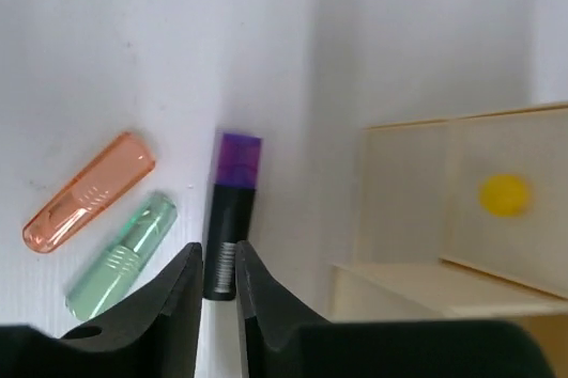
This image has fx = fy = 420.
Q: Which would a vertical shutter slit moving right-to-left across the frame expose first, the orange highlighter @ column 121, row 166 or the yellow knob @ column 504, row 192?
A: the yellow knob
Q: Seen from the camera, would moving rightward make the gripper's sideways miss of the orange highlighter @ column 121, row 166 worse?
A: yes
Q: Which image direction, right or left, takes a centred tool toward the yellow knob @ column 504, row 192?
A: right
